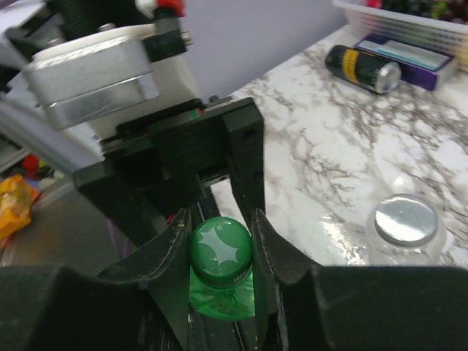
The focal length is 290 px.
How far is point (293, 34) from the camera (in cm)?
72.4
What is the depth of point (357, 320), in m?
0.030
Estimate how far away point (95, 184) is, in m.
0.142
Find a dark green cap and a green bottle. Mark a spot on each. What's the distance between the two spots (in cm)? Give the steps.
Dark green cap: at (221, 241), depth ≈ 12.5 cm
Green bottle: at (221, 283), depth ≈ 12.1 cm
Gap across the image ≈ 1.7 cm
Depth gap = 12.5 − 12.1 = 0.4 cm
Distance = √(gap across the image² + depth gap²) = √(1.7² + 0.4²) = 1.7 cm
